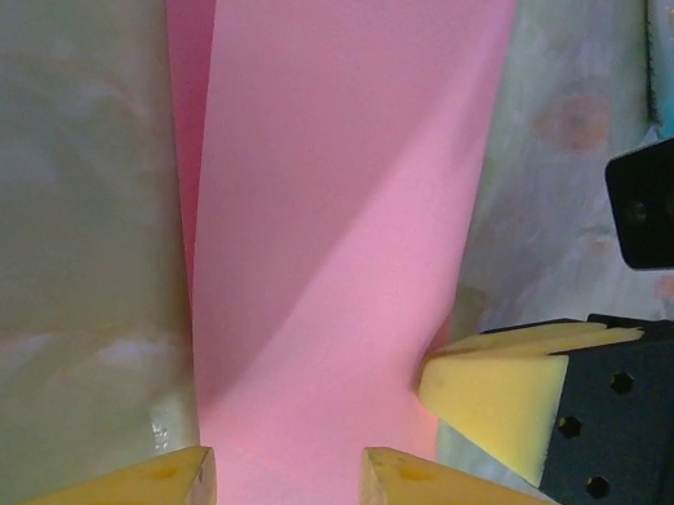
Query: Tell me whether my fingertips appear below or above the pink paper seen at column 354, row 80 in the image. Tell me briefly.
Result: The fingertips appear below the pink paper seen at column 354, row 80 in the image.
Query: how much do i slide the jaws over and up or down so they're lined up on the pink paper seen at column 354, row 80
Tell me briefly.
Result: Shift 1.5 centimetres to the right and 5.6 centimetres up.
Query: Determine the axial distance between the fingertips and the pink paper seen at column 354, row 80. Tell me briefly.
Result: Around 5.6 centimetres to go.
